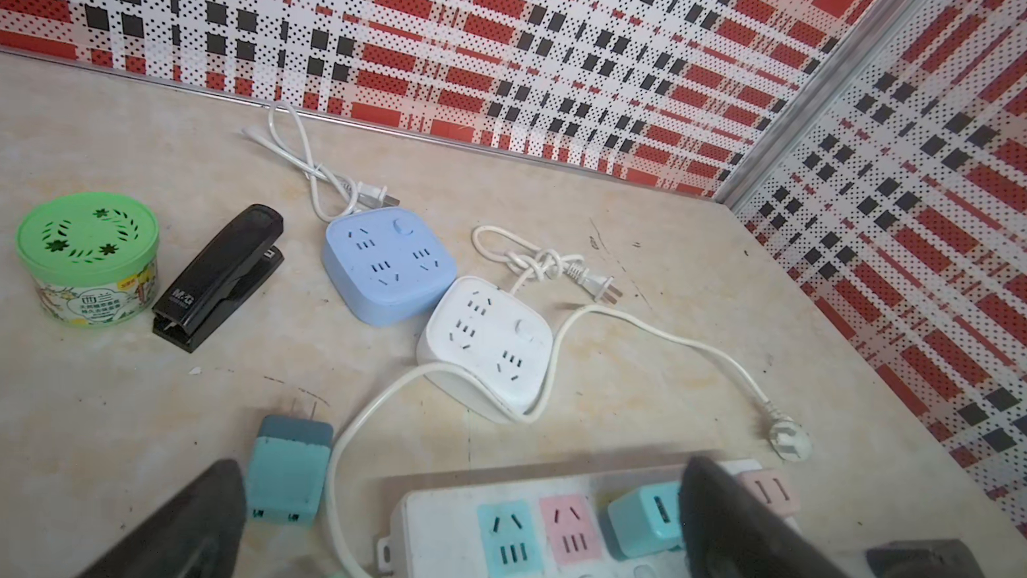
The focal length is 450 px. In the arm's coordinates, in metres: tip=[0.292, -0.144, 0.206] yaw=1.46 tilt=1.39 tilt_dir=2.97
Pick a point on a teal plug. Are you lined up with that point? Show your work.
Teal plug: at (647, 510)
Where the gripper would land, going straight down: below the image
Offset right in the image ≈ 0.154 m
Offset up in the image ≈ 0.064 m
Image right, in the arm's axes = (cos(yaw), sin(yaw)) = (cos(1.46), sin(1.46)) = (0.111, 0.994)
Image up, in the arm's axes = (-sin(yaw), cos(yaw)) = (-0.994, 0.111)
Move = offset right · image right + offset up · image up = 0.154 · (0.111, 0.994) + 0.064 · (-0.994, 0.111) = (-0.047, 0.160) m
Target = tip + move = (0.292, -0.144) + (-0.047, 0.160) = (0.245, 0.016) m
Length of the move = √((-0.047)² + 0.160²) = 0.167 m
Lined up (within 0.02 m)? 0.167 ≥ 0.02, so no
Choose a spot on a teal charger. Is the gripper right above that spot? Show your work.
Teal charger: at (295, 441)
Where the gripper would land, going straight down: below the image
Offset right in the image ≈ -0.039 m
Offset up in the image ≈ 0.090 m
Image right, in the arm's axes = (cos(yaw), sin(yaw)) = (cos(1.46), sin(1.46)) = (0.111, 0.994)
Image up, in the arm's axes = (-sin(yaw), cos(yaw)) = (-0.994, 0.111)
Move = offset right · image right + offset up · image up = -0.039 · (0.111, 0.994) + 0.090 · (-0.994, 0.111) = (-0.094, -0.029) m
Target = tip + move = (0.292, -0.144) + (-0.094, -0.029) = (0.198, -0.173) m
Length of the move = √((-0.094)² + (-0.029)²) = 0.098 m
Lined up (within 0.02 m)? 0.098 ≥ 0.02, so no
